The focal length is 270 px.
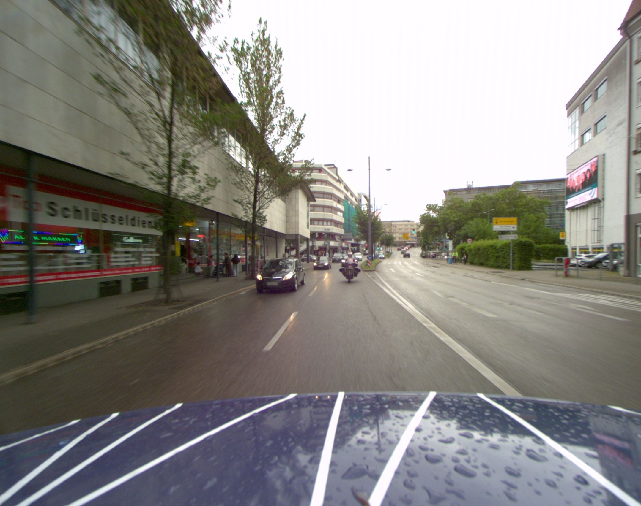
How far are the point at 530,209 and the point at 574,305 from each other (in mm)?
62396

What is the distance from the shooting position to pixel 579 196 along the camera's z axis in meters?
35.6

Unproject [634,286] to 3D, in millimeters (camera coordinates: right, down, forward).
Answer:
(16390, 1764, 12702)

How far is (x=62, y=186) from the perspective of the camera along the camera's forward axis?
878 cm

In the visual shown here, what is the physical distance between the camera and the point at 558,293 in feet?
39.5

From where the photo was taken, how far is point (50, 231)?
929cm

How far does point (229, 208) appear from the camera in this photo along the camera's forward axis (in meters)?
16.3

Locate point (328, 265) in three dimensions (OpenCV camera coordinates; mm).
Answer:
(1019, 1262, 27683)

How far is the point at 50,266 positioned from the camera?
901 centimetres

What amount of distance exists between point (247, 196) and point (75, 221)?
10.7 m

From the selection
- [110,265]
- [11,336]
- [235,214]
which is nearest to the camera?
[11,336]

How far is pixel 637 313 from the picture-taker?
7583mm

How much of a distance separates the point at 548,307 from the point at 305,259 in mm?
43184

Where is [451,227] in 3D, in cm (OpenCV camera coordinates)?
(3129, -597, 6164)

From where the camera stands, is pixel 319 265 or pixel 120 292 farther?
pixel 319 265

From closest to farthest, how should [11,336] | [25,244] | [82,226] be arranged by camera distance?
[11,336] → [25,244] → [82,226]

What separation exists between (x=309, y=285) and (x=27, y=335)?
10.3 m

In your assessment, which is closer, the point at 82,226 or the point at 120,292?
the point at 82,226

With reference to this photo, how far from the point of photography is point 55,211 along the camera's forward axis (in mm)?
8522

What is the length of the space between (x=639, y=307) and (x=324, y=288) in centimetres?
1197

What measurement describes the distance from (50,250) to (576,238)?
55109mm

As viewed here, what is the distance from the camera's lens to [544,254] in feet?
138

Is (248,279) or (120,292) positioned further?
(248,279)
